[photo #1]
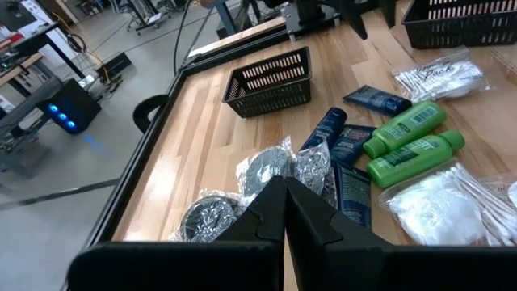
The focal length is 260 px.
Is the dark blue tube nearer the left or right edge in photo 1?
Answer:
right
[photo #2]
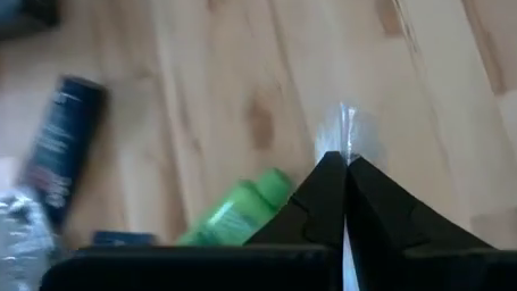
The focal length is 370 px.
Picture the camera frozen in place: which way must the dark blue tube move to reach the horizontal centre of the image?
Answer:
right
